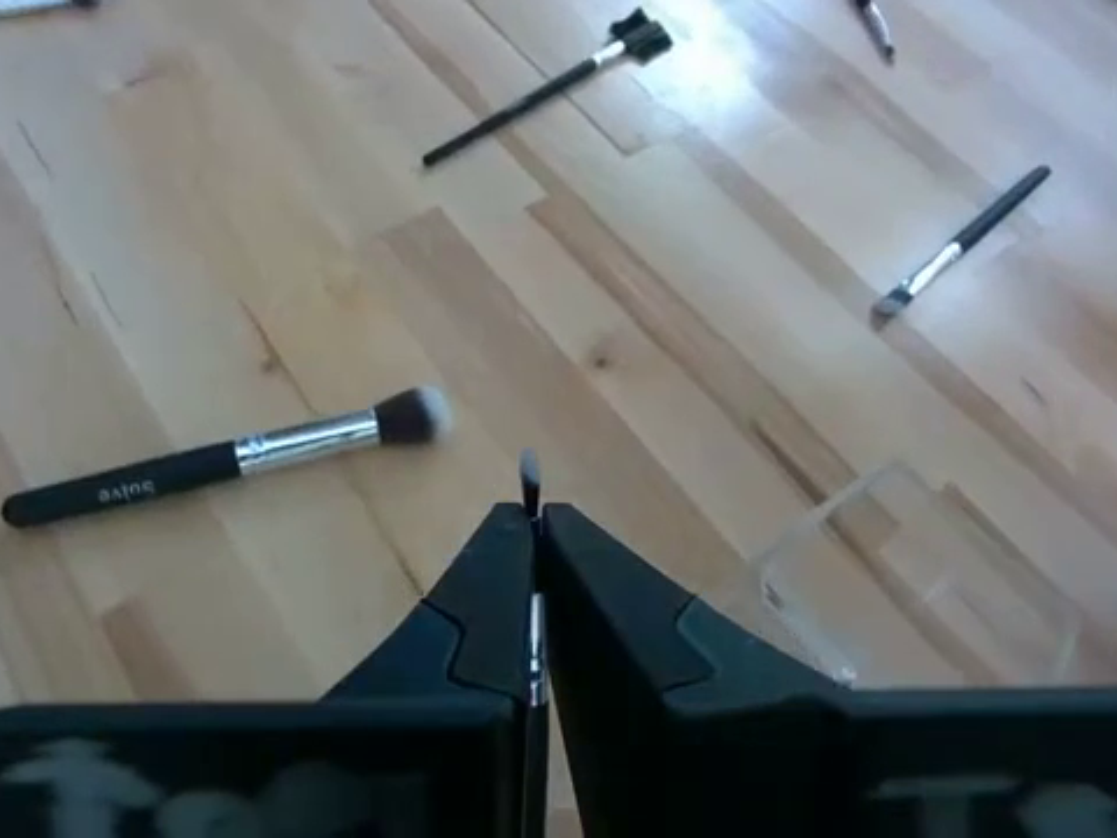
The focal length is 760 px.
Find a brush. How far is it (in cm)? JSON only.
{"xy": [410, 420], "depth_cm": 25.2}
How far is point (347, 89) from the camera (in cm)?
33.5
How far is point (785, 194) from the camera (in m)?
0.336
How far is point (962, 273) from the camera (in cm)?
32.6
